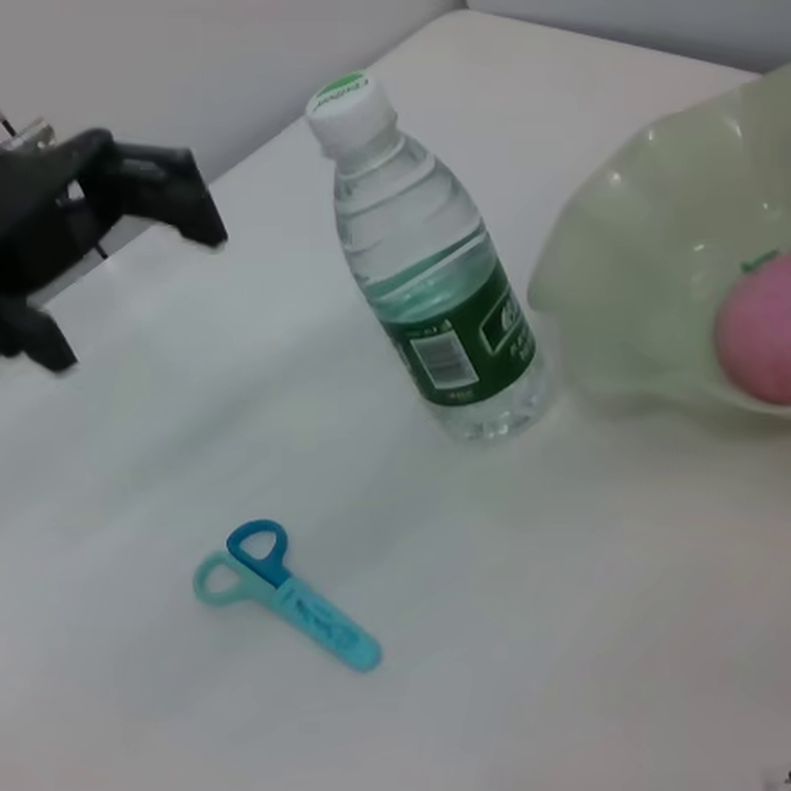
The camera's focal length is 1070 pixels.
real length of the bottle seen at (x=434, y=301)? About 177 mm
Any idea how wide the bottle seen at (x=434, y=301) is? About 59 mm
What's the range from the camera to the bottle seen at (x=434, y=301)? About 451 mm
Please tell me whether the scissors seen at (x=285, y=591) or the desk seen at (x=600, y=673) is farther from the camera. The scissors
